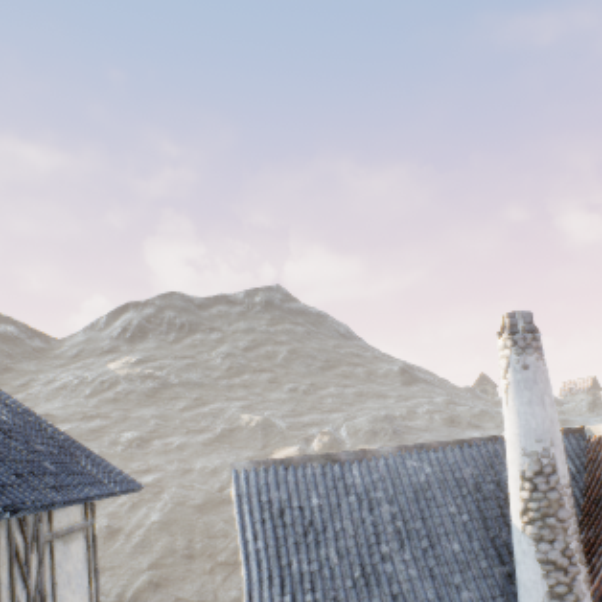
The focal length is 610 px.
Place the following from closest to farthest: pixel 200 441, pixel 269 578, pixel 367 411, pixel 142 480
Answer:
1. pixel 269 578
2. pixel 142 480
3. pixel 200 441
4. pixel 367 411

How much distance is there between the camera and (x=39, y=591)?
7.08 m

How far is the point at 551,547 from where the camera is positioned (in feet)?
29.1

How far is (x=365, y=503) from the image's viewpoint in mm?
11234

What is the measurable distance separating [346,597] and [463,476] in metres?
3.58

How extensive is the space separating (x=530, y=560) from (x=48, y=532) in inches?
277

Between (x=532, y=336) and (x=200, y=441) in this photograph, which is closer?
(x=532, y=336)

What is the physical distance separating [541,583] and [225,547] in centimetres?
3706

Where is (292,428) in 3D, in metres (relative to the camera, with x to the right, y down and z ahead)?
(-0.80, 15.30, 70.24)

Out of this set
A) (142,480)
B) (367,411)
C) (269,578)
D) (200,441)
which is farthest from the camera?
(367,411)

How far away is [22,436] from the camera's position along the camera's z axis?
8257mm

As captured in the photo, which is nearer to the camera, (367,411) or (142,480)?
(142,480)

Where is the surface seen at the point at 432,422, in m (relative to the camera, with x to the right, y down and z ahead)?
(16.27, 15.34, 72.64)

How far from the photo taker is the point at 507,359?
394 inches

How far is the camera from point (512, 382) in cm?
984

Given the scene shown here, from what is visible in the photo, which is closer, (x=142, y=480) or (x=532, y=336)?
(x=532, y=336)

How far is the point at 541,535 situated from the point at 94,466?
7.12 meters

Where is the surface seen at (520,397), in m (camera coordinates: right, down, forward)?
(3.64, 1.65, 9.69)

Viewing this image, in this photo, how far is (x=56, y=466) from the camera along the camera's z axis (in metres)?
7.66

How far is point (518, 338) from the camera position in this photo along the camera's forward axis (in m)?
9.98

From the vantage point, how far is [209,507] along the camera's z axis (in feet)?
158

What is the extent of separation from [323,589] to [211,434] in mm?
60522

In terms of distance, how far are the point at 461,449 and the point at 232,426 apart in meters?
60.4
